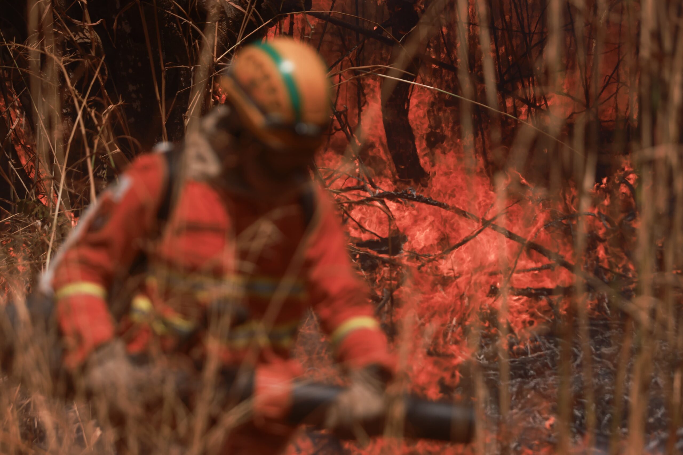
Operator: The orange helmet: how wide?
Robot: 0.2 m
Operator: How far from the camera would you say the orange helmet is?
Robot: 1.5 m
